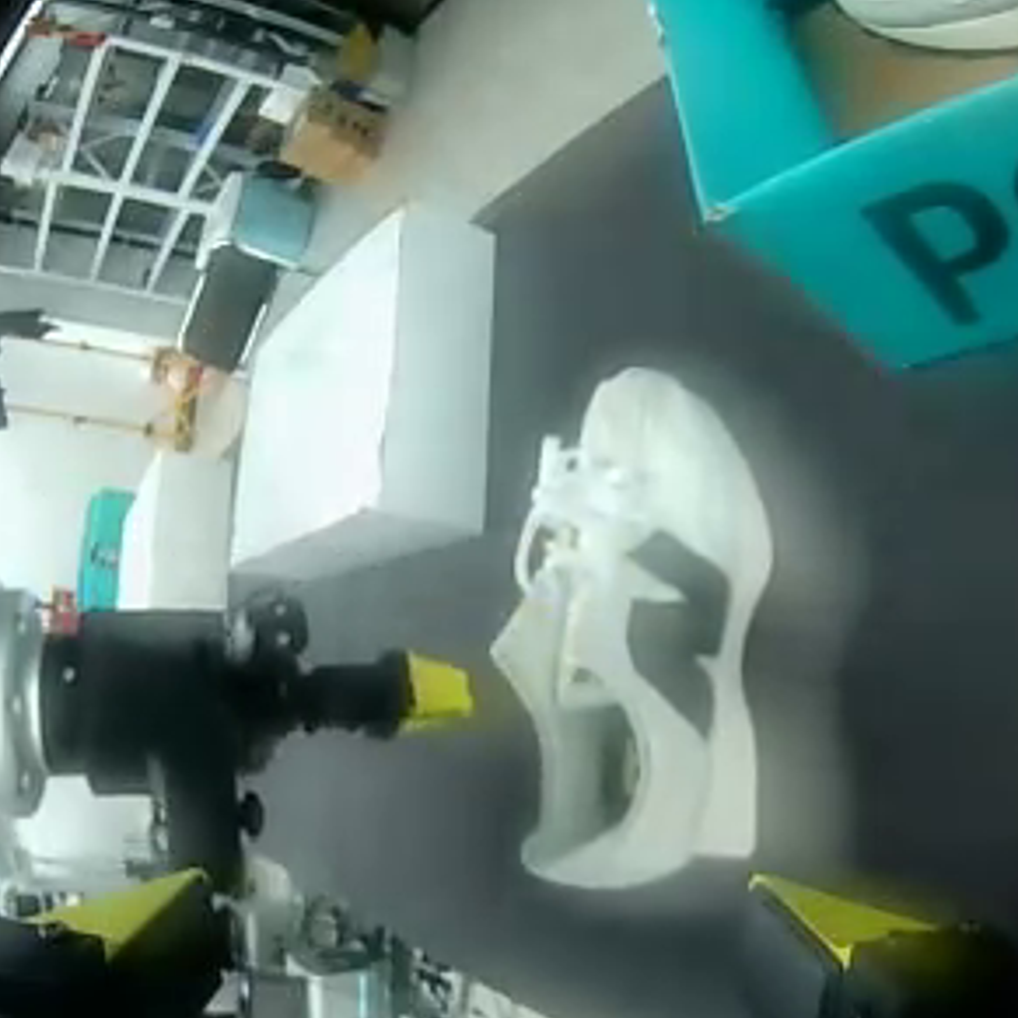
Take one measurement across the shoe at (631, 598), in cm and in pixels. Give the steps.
Real span ≈ 27.5 cm
Endpoints: (613, 885), (646, 371)
Apparent span = √((646 - 613)² + (885 - 371)²) = 515 px
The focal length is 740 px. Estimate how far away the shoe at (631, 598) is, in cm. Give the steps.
Distance = focal length × real span / apparent span = 740 × 27.5 / 515 = 39.5 cm
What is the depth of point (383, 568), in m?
0.731
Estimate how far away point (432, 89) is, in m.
2.549
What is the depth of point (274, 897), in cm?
265.6
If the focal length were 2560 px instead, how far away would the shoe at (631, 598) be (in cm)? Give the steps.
Distance = focal length × real span / apparent span = 2560 × 27.5 / 515 = 136.7 cm
